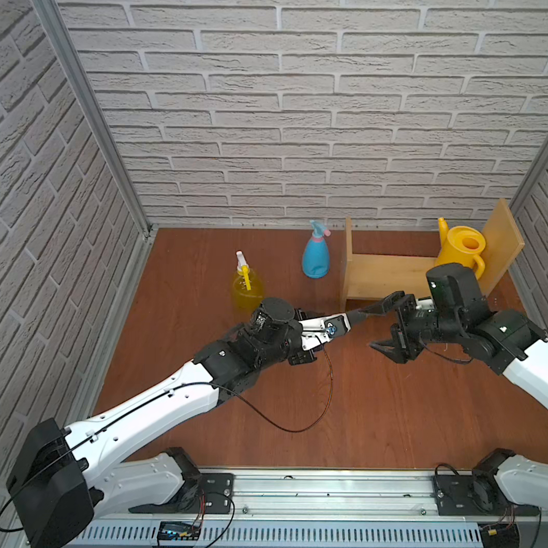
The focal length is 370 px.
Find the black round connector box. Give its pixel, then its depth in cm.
(499, 539), 71.1 cm
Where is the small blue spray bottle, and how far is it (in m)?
(315, 260), 1.054 m
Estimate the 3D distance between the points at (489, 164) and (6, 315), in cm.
121.3
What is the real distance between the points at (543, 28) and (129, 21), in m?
0.89
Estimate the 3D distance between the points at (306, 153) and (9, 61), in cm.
66.3
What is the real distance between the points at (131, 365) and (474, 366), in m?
0.85
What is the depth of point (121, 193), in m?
1.11
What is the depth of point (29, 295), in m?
0.74
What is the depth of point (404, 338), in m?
0.64
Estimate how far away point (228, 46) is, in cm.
84.0
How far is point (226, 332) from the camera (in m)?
0.59
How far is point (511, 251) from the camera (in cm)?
82.1
